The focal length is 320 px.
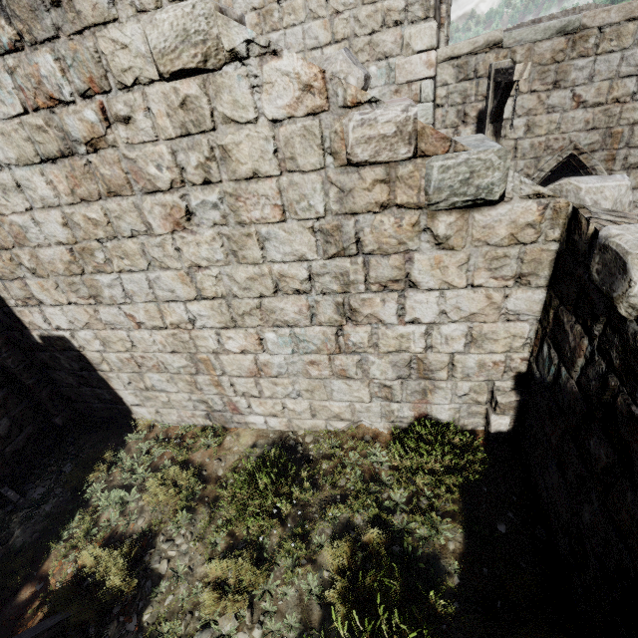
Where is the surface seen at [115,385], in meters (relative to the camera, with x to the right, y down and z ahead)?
(-3.85, 1.25, 6.02)

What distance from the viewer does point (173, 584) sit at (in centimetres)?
402

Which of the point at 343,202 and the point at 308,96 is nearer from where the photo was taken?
the point at 308,96

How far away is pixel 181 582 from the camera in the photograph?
402 centimetres

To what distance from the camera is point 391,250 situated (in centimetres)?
353

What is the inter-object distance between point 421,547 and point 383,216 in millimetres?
3811

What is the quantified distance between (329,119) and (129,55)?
1955 millimetres

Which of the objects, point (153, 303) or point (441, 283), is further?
point (153, 303)

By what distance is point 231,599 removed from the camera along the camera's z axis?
363 cm

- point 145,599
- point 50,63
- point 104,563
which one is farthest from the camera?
point 104,563

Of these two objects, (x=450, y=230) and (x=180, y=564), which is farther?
(x=180, y=564)

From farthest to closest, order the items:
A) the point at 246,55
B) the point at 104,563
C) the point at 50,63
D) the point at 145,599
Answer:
the point at 104,563, the point at 145,599, the point at 50,63, the point at 246,55

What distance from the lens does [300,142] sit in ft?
10.2

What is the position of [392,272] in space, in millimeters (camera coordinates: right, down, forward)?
(842, -533, 3666)

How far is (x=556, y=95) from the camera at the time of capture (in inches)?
254

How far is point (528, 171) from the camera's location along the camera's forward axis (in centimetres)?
732

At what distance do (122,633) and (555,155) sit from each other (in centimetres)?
1087

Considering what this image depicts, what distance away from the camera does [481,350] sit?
4035 millimetres

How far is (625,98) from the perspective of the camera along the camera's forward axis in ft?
20.2

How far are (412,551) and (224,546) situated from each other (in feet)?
7.97

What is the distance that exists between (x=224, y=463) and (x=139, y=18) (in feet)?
18.6

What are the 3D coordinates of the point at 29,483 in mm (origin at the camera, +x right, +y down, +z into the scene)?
(-5404, 3079, 5953)

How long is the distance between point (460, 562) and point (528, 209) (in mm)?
3799
